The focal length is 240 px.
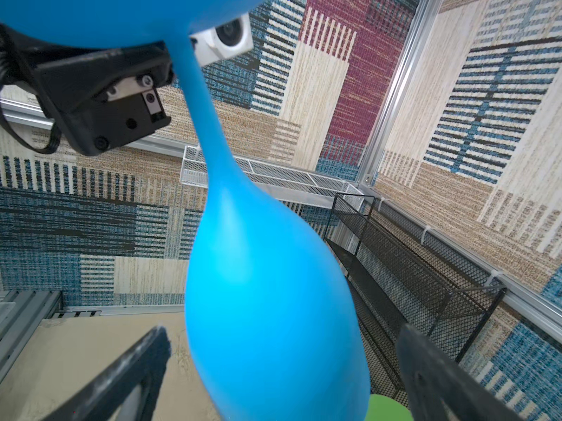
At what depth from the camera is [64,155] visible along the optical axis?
479 mm

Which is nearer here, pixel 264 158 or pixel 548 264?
pixel 548 264

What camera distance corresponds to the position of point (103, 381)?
68mm

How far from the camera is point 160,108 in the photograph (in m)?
0.184

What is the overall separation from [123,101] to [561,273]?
21.64 inches

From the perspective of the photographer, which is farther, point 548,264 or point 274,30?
point 274,30

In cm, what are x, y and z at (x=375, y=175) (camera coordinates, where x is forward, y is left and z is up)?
(68.2, -27.3, 9.4)

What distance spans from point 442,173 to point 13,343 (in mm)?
912

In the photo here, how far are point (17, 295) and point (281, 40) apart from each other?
31.33 inches

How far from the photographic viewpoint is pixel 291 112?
1.885ft

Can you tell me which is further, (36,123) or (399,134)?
(399,134)

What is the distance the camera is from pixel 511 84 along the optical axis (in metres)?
0.397

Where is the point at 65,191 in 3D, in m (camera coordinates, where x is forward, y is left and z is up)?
(0.505, 0.455, 0.039)

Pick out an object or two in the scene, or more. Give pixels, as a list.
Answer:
- blue bowl [270,291]

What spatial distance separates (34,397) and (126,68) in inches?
22.61

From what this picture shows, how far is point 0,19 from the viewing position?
0.199ft

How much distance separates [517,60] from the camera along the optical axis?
0.393 m

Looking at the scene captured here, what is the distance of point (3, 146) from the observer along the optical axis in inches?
17.49
